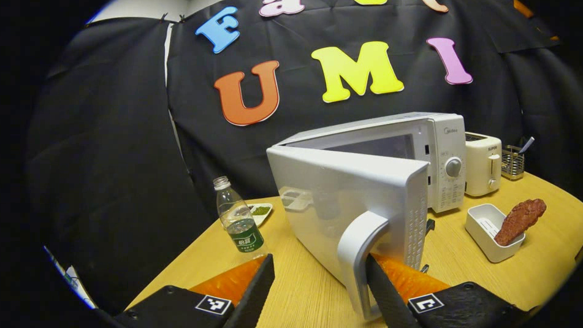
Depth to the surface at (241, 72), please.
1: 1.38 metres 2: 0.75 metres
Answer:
2
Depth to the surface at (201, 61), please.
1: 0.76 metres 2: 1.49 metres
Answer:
1
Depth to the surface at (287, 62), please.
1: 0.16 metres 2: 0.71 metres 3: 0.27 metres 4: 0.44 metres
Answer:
2
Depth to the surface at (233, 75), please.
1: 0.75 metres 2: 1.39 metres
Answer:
1
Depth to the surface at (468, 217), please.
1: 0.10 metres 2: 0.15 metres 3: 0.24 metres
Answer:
3
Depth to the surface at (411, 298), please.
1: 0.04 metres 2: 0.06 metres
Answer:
2
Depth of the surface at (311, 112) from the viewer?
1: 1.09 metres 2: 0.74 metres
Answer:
2
